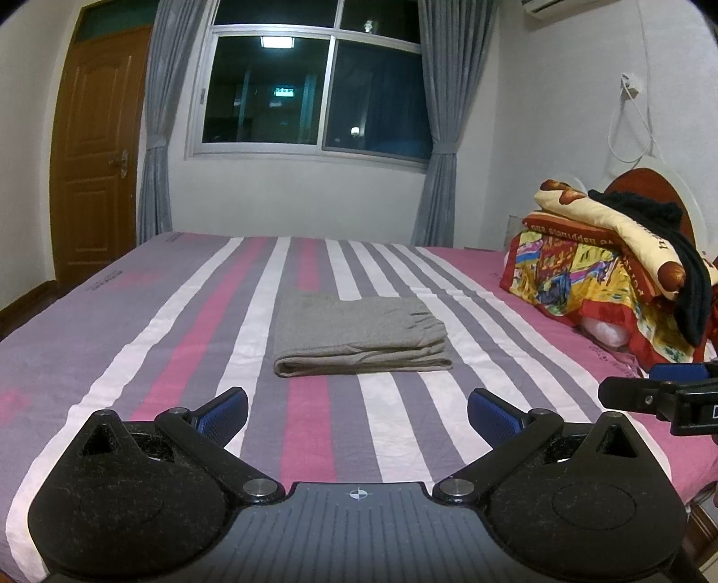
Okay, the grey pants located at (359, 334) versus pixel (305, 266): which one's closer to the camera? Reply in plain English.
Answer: Checking the grey pants located at (359, 334) against pixel (305, 266), the one with less depth is the grey pants located at (359, 334).
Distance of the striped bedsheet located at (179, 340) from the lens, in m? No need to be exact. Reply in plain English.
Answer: The depth of the striped bedsheet located at (179, 340) is 0.54 m.
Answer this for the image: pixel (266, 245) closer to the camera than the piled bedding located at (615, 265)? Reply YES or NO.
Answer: NO.
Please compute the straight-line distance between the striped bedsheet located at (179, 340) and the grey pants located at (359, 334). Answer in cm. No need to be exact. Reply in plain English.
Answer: Measured in 3D, the distance from the striped bedsheet located at (179, 340) to the grey pants located at (359, 334) is 32 cm.
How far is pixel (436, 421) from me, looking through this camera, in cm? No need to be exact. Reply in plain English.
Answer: Measured from the camera, pixel (436, 421) is 43 cm away.
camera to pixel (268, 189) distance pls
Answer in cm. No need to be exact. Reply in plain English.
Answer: The z-distance from the camera to pixel (268, 189) is 192 cm.
